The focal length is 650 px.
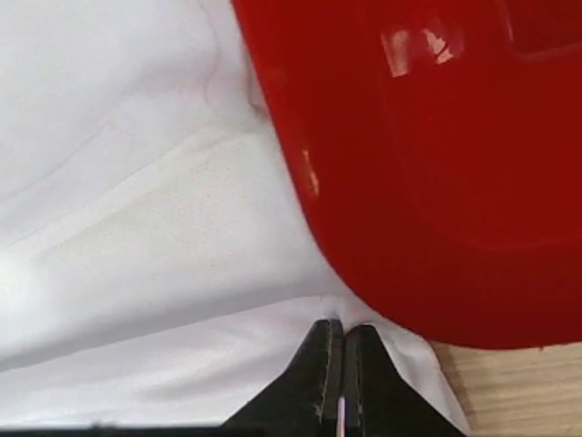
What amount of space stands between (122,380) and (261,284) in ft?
0.208

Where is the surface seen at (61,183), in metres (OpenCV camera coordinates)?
(-0.062, -0.009, 0.184)

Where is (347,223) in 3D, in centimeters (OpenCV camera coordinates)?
(0.7, 0.1, 7.5)

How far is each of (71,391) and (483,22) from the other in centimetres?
16.9

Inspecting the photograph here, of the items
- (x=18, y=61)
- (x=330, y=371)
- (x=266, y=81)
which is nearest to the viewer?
(x=266, y=81)

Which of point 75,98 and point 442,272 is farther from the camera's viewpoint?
point 75,98

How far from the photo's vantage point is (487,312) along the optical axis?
73 millimetres

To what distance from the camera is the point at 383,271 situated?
0.246ft

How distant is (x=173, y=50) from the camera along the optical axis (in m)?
0.157

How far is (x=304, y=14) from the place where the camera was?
0.069m

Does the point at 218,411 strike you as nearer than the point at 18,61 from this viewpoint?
No

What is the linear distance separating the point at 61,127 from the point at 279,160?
0.198 feet

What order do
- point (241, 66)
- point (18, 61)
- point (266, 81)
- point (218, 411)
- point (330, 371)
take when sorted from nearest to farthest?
point (266, 81), point (330, 371), point (241, 66), point (18, 61), point (218, 411)

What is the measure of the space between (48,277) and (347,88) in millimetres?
153

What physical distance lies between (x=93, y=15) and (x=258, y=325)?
88mm

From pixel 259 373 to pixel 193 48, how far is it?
0.090 m

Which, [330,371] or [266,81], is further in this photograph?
[330,371]

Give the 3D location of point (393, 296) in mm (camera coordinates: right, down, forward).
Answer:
(12, 9, 76)

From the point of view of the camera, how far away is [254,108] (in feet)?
0.510

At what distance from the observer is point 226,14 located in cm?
15.0

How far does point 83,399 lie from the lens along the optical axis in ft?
0.699

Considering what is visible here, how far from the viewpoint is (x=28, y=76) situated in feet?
0.571

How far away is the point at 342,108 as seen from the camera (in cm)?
7.1
